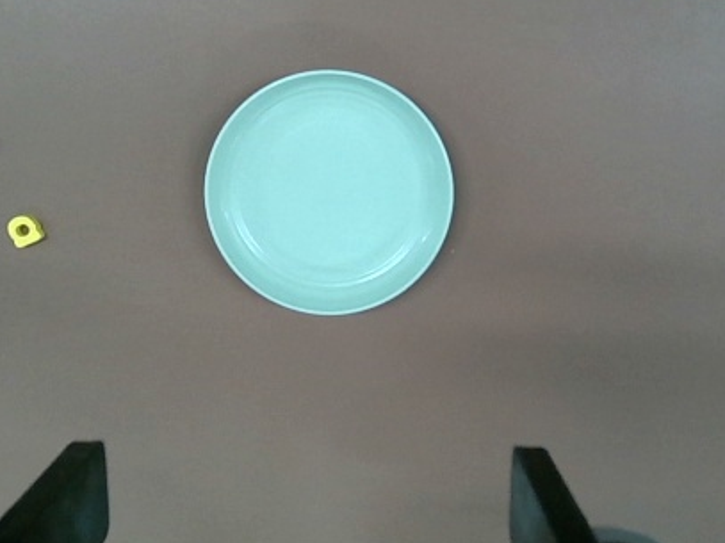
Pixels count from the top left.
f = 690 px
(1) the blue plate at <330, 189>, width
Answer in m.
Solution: 0.200 metres
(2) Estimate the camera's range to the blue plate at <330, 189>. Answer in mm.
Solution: 572 millimetres
